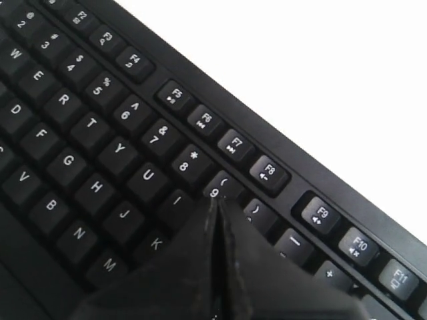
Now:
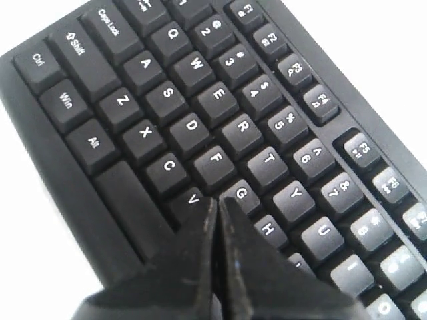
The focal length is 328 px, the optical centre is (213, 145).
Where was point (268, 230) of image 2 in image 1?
[97, 187]
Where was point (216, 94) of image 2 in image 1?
[35, 76]
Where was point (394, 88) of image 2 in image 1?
[220, 39]
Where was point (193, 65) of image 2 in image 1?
[11, 55]
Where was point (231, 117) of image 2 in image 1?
[54, 94]
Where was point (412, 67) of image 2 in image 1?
[234, 17]
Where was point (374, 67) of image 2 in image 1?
[199, 25]
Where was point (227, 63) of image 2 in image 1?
[42, 47]
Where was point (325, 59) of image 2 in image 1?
[135, 23]
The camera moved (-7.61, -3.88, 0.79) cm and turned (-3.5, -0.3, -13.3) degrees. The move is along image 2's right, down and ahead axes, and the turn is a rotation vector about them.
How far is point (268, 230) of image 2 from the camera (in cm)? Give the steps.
Same point in image 1: (97, 187)
Lens distortion: small
Without the rotation = (97, 187) rotated by (3.5, 0.3, 13.3) degrees = (95, 139)
Shift in x = 95 − 268 = -173 px
Pixels from centre = 95 − 213 = -118 px
Depth = (focal length × move right − pixels from centre × move ahead) / shift = (328 × (-7.61) − (-118) × 0.79) / (-173) = (-2496.08 − (-93.22)) / (-173) = -2402.86 / (-173) = 13.9 cm
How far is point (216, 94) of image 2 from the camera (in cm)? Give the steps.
Same point in image 1: (35, 76)
Lens distortion: small
Without the rotation = (35, 76) rotated by (3.5, 0.3, 13.3) degrees = (57, 15)
Shift in x = 57 − 216 = -159 px
Pixels from centre = 57 − 213 = -156 px
Depth = (focal length × move right − pixels from centre × move ahead) / shift = (328 × (-7.61) − (-156) × 0.79) / (-159) = (-2496.08 − (-123.24)) / (-159) = -2372.84 / (-159) = 14.9 cm
